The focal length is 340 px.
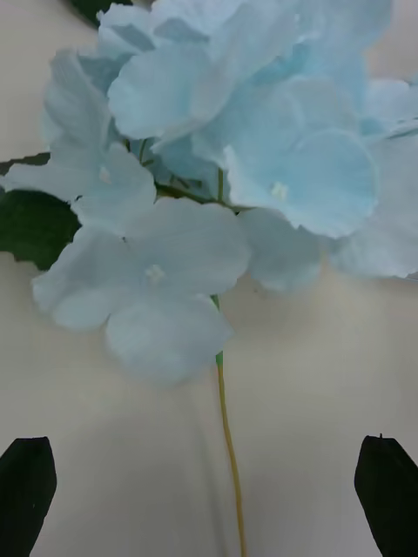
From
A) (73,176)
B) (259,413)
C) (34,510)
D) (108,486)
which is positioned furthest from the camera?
(259,413)

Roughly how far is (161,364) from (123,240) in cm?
4.2

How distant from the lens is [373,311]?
0.247m

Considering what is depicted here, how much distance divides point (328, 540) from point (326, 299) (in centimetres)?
15.8

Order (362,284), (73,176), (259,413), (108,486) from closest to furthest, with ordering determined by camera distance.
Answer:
(73,176)
(108,486)
(259,413)
(362,284)

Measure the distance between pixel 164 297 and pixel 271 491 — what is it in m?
0.169

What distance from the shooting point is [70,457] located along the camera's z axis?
0.164 metres

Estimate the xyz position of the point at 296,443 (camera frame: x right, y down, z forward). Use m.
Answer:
(0.057, 0.105, 0.215)

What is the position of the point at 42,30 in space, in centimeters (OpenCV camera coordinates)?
(-8.3, -12.5, 17.0)

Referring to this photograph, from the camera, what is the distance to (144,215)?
0.298ft

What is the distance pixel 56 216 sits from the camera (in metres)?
0.099

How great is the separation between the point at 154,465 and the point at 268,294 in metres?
0.116

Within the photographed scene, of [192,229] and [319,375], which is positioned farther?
[319,375]

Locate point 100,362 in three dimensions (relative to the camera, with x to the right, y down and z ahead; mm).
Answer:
(-54, 42, 172)

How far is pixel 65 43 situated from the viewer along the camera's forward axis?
0.174m

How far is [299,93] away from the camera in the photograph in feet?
0.293

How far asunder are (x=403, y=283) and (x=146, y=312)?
9.12 inches

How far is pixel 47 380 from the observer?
0.162m

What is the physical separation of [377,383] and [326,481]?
0.251ft

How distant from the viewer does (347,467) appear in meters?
0.230

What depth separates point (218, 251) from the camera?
0.093 metres

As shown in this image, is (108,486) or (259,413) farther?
(259,413)
